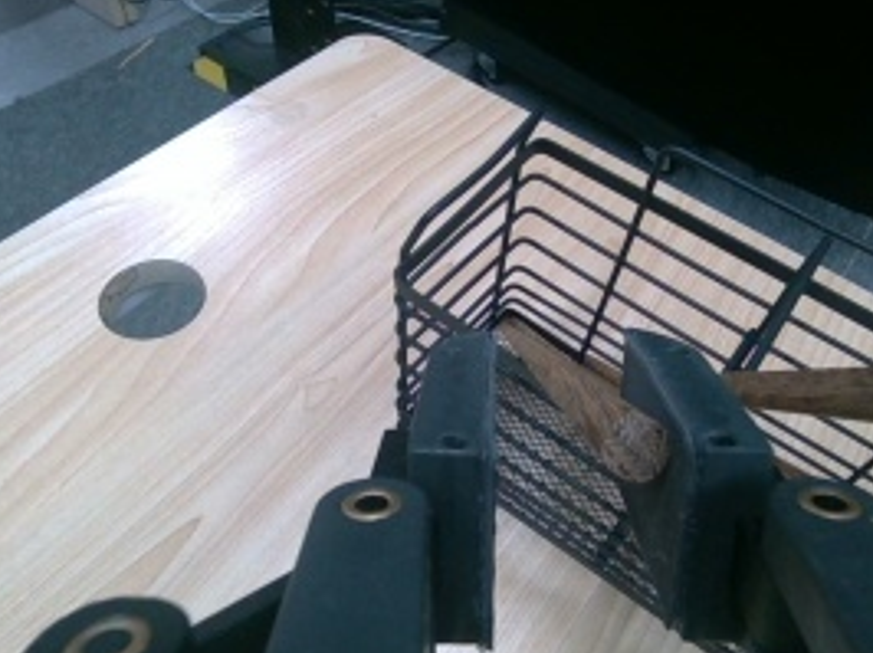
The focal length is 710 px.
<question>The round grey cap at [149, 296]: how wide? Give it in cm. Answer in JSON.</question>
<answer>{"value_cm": 4.8}</answer>
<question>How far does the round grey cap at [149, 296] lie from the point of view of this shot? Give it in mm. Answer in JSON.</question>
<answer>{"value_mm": 347}</answer>
